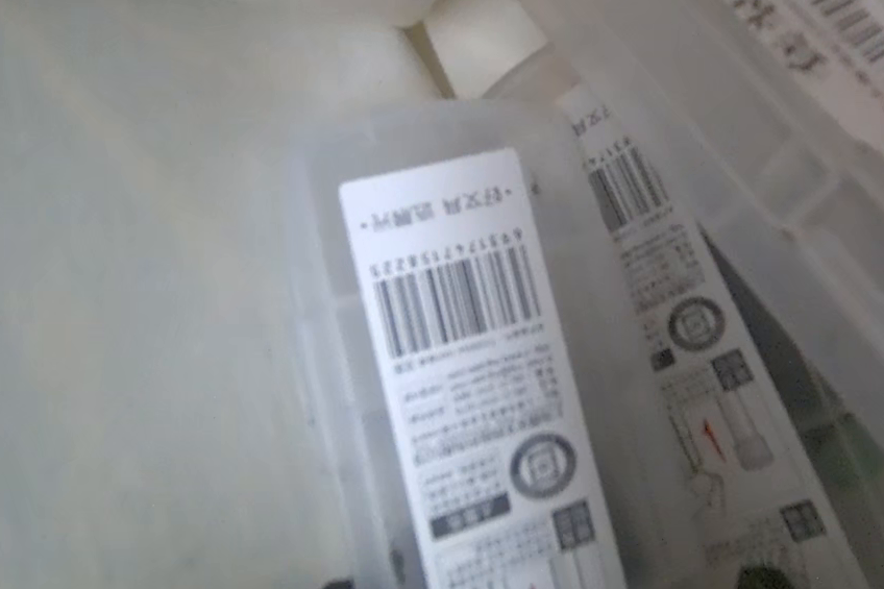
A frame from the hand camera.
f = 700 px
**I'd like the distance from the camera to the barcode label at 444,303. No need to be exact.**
0.09 m

